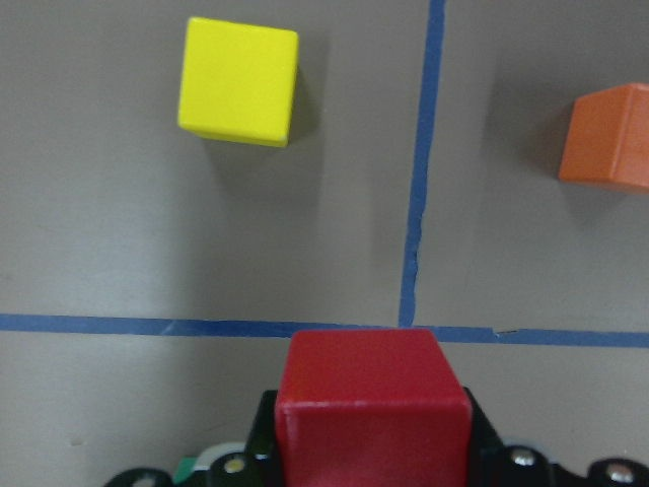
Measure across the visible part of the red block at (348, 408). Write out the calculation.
Real size ≈ 5.1 cm
Opposite edges: (276, 408), (470, 408)
Size in the image = 470 − 276 = 194 px
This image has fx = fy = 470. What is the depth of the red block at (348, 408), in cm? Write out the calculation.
Depth = focal length × real size / size in the image = 470 × 5.1 / 194 = 12.4 cm
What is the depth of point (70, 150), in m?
0.255
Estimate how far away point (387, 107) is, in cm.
26.5
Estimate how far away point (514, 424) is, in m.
0.296
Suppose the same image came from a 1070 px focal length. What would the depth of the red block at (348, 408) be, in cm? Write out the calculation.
Depth = focal length × real size / size in the image = 1070 × 5.1 / 194 = 28.1 cm
